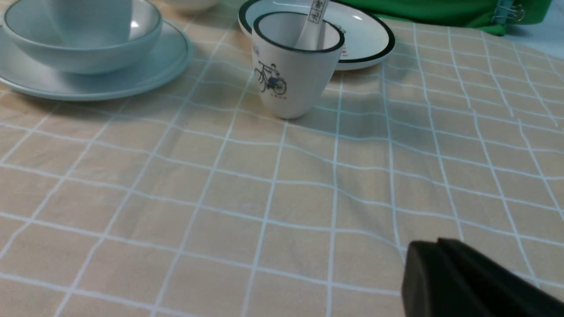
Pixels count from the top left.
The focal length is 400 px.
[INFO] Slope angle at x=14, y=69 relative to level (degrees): 14 deg
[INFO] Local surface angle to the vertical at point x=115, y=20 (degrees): 4 deg
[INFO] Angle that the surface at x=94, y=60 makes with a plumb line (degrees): 15 deg
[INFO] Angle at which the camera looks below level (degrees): 41 deg
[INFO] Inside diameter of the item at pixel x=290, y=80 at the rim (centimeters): 7cm
